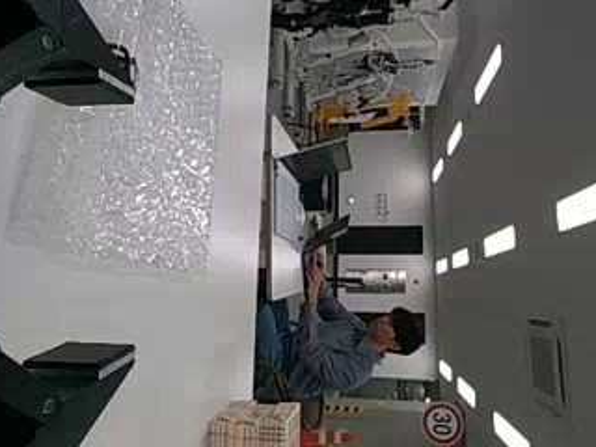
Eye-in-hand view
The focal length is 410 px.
Distance of pixel (x=302, y=243) from the lens?
(1) 503 cm
(2) 173 cm
(3) 295 cm
2
how far pixel (x=375, y=153) from pixel (x=535, y=81)
(1) 319 cm
(2) 166 cm
1
How far away does pixel (x=375, y=153) sit from the point where this was shot?
(1) 437 cm
(2) 687 cm
2
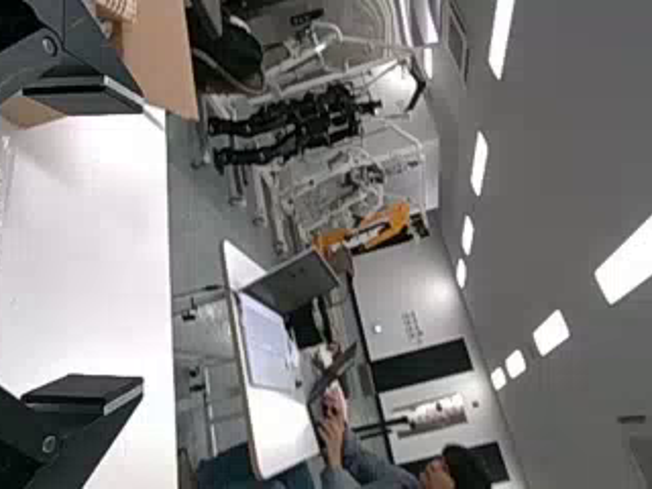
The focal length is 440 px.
Distance of pixel (x=506, y=111) from the lens?
(1) 430 cm
(2) 211 cm
(3) 301 cm
1
how far pixel (x=202, y=123) from pixel (x=508, y=109)
(1) 287 cm
(2) 156 cm
1
How far away does pixel (x=212, y=363) sit from the point where this was shot?
(1) 216 cm
(2) 64 cm
(3) 118 cm
1
